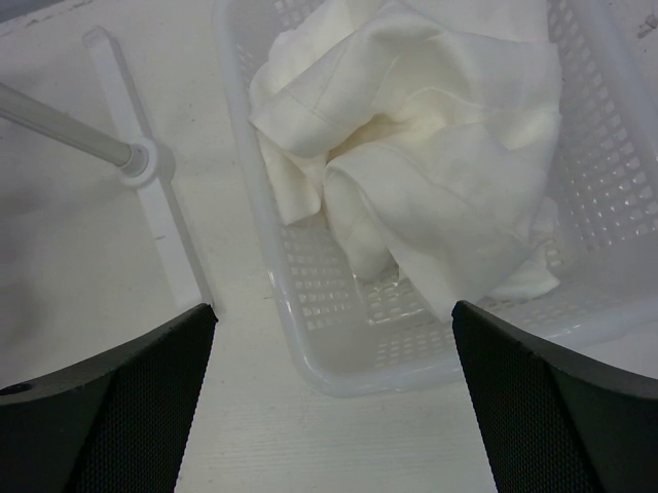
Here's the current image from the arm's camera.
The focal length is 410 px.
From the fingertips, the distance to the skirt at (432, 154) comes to 14.2 cm.
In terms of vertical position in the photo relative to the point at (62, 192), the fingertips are further down.
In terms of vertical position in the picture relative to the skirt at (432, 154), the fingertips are further down.
